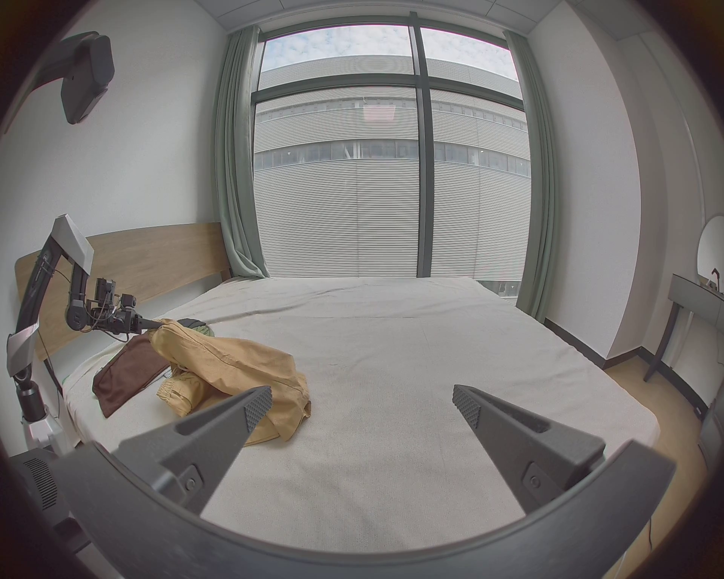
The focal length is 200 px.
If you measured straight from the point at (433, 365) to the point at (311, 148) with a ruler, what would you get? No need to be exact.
162 cm
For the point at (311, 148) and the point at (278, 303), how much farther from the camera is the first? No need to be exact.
31 cm
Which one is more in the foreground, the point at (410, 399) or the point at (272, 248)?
the point at (410, 399)
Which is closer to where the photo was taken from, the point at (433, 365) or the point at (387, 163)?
the point at (433, 365)
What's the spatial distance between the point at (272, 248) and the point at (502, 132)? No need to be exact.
213 cm
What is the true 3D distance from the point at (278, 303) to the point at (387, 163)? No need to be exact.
126 cm
